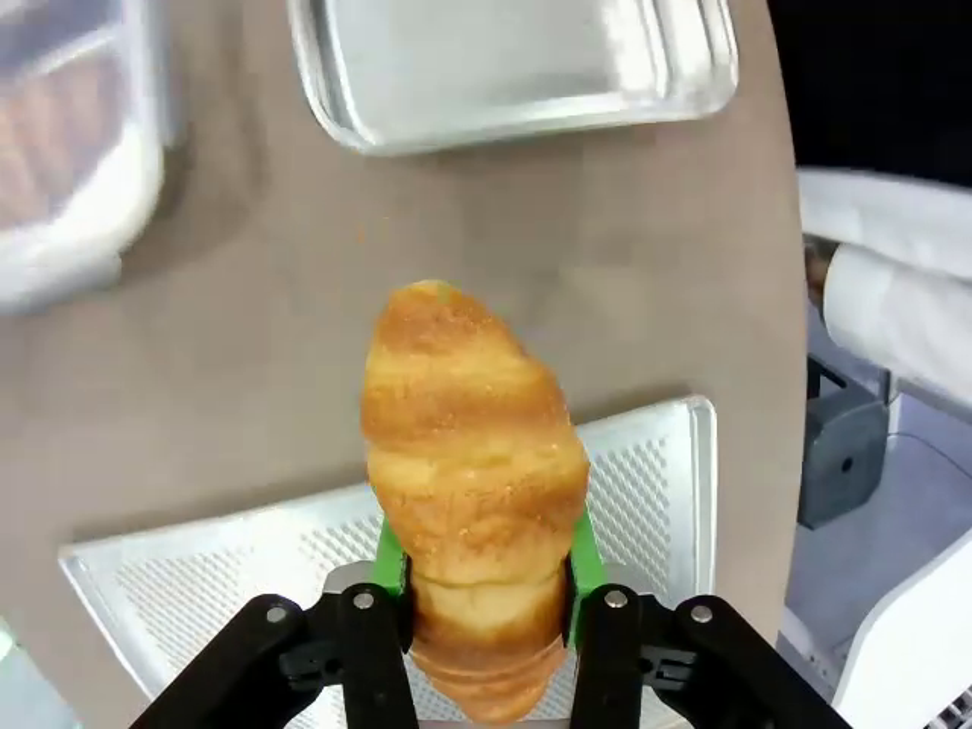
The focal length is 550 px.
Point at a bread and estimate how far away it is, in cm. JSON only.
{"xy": [471, 439], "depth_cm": 11.0}
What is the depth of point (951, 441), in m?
1.618
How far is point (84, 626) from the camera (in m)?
0.275
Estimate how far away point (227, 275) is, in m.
0.241
